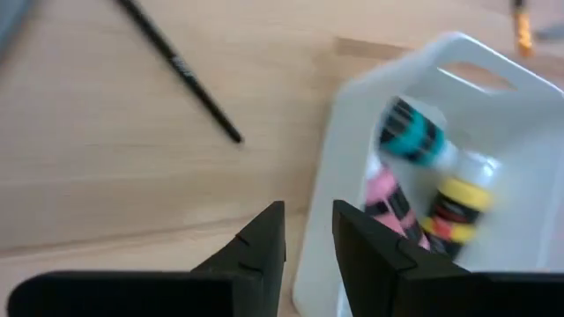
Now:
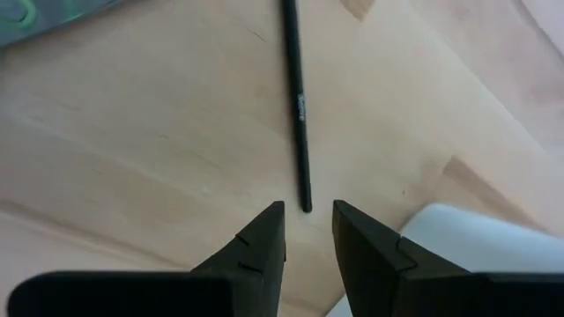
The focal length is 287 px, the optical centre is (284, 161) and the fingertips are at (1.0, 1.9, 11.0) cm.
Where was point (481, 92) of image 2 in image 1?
out of view
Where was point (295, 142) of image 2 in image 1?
[190, 86]
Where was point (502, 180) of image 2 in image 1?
[393, 35]
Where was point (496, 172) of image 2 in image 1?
[383, 31]
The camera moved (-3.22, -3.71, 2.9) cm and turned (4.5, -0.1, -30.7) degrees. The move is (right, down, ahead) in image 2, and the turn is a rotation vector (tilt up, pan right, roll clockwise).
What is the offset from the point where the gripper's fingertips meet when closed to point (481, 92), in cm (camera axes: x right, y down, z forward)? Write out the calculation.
Same point in image 1: out of view, so can't triangulate
Depth by eye ≈ 16.8 cm
Right of the camera ≈ 11.7 cm
Down from the camera ≈ -4.1 cm
Offset = (right, down, depth) − fingertips = (11.7, -4.1, 16.8) − (1.0, 1.9, 11.0) = (10.7, -6.0, 5.8) cm
Between the fingers? no
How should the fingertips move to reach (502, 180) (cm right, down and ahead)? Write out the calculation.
Same point in image 1: (393, 35)
Lens distortion: small
Without the rotation = (393, 35) rotated by (-4.5, 0.1, 30.7) degrees = (433, 131)
Parallax in x = 433 − 502 = -69 px
Pixels from centre = 433 − 284 = 149 px
Depth = (focal length × move right − pixels from centre × move ahead) / parallax = (287 × (-3.22) − 149 × 2.9) / (-69) = (-924.14 − 432.1) / (-69) = -1356.24 / (-69) = 19.7 cm
Right of the camera ≈ 15.2 cm
Down from the camera ≈ 1.3 cm
Offset = (right, down, depth) − fingertips = (15.2, 1.3, 19.7) − (1.0, 1.9, 11.0) = (14.2, -0.6, 8.7) cm
Between the fingers? no
